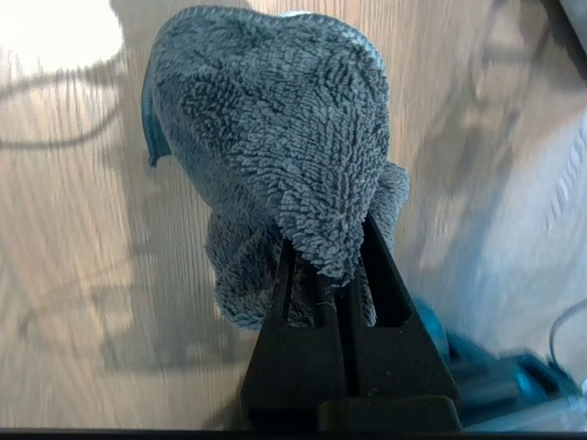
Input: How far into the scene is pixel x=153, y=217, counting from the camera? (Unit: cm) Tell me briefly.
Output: Close to 43.9 centimetres.
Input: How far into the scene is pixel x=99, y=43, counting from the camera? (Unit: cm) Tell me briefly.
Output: Close to 34.7 centimetres.
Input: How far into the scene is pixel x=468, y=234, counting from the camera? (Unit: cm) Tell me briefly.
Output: Close to 61.6 centimetres.
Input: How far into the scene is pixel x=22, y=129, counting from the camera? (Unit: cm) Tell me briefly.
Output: Close to 35.8 centimetres.
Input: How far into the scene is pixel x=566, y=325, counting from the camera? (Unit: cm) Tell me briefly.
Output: Close to 82.5 centimetres.
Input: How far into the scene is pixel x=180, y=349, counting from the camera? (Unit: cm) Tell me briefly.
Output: Close to 53.6 centimetres.
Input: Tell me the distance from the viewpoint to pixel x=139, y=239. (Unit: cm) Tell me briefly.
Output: Estimated at 44.5 centimetres.
